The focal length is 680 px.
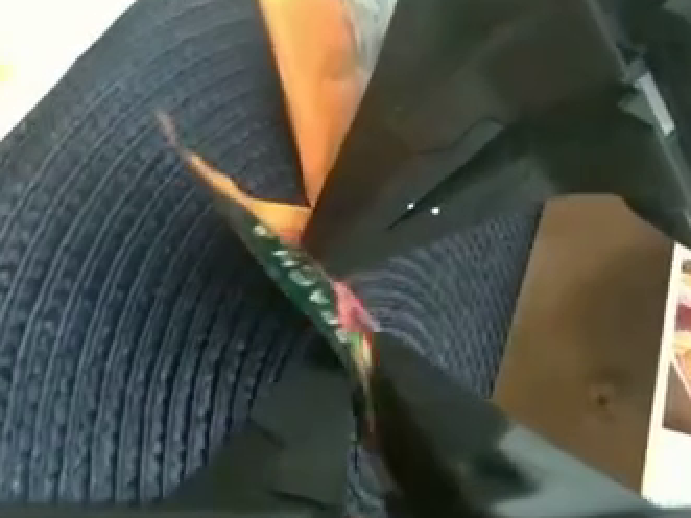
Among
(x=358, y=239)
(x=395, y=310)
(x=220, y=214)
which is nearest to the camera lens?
(x=220, y=214)

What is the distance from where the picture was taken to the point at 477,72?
5.53 inches

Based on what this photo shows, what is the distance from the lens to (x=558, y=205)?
0.864ft

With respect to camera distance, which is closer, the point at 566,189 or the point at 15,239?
the point at 15,239

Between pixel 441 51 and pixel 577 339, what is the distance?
0.376ft

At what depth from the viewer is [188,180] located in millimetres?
133

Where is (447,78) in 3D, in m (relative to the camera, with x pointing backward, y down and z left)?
(-0.143, -0.037, -0.021)

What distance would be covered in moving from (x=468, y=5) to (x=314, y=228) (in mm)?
59

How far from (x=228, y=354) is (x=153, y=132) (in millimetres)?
47

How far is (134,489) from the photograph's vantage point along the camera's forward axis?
11.7 cm

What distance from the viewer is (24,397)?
0.102 m

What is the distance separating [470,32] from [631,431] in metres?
0.117

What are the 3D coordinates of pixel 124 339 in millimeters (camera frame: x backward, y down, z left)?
(-118, 14, 40)

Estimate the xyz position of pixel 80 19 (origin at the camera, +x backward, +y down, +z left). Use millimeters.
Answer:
(-115, -42, 47)

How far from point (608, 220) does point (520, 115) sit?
0.360 feet

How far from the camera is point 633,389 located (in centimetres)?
19.8

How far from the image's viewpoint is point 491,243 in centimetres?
23.4

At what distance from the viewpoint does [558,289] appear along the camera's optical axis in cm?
23.7

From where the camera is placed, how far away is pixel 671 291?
21.3 centimetres

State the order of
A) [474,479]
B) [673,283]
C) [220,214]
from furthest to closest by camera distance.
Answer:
[673,283] > [220,214] > [474,479]

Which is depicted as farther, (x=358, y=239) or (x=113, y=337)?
(x=358, y=239)

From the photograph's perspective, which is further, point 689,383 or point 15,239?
point 689,383

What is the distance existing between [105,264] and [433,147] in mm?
75
